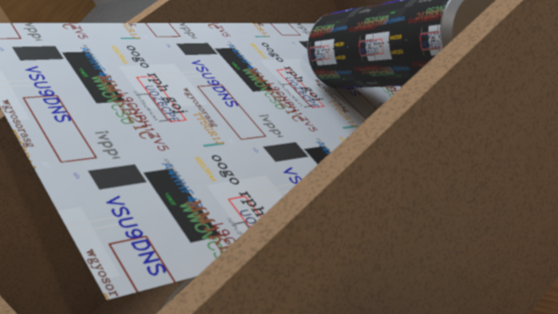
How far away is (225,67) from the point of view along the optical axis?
46.6 centimetres

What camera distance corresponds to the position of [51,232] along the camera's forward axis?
50.9 cm

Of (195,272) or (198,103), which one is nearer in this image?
(195,272)

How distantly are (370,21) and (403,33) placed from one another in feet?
0.113

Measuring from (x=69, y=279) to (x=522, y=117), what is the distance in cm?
34.9

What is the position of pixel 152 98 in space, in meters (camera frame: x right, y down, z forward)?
(-0.074, -0.034, 0.408)

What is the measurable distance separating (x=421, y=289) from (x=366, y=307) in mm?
36

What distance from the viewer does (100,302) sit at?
1.794 feet

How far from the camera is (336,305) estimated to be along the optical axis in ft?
0.942

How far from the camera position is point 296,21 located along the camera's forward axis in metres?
0.613

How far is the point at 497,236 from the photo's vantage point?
1.161 ft

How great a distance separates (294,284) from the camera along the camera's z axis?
0.883ft

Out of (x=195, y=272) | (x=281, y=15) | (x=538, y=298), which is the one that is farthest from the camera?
(x=281, y=15)

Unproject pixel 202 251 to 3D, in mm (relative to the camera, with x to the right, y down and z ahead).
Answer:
(-36, 44, 325)

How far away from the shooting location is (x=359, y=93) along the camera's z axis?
504mm

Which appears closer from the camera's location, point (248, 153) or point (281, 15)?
point (248, 153)

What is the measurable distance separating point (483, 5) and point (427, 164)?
12.7 centimetres

